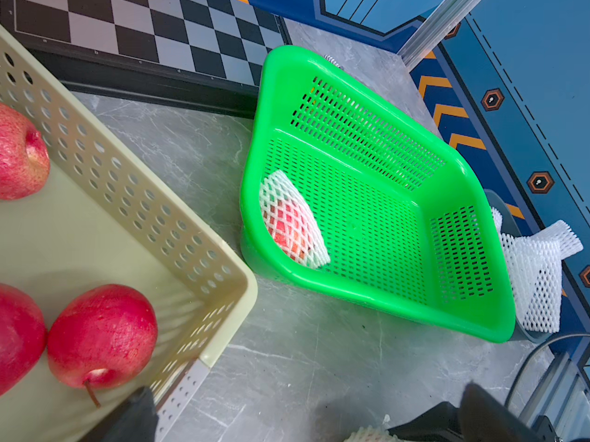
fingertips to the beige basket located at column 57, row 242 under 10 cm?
No.
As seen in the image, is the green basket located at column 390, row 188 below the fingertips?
No.
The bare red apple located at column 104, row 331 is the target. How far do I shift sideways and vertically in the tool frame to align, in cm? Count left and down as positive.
[12.2, 4.8]
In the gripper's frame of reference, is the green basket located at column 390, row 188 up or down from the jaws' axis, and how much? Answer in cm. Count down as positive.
9.2
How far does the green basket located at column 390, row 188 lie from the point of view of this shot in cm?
50.9
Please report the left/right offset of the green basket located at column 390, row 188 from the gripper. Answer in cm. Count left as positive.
-13.0
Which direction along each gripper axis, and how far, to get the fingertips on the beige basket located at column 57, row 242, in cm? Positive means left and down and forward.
[19.2, 3.1, 14.4]
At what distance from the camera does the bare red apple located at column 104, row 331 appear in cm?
18.5
